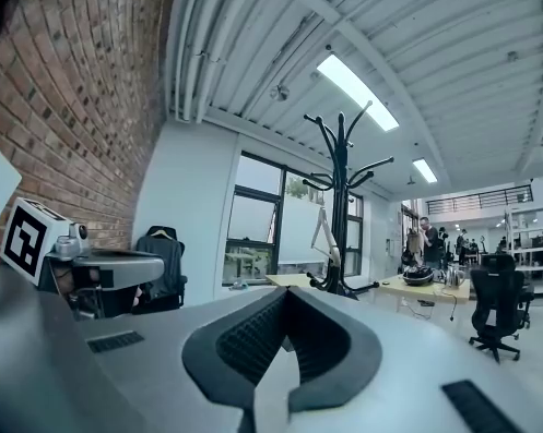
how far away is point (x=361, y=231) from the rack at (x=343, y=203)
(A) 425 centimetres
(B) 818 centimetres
(A)
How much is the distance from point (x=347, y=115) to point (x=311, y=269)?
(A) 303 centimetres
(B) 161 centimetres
(A)
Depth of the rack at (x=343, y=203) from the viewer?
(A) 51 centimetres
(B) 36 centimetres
(A)
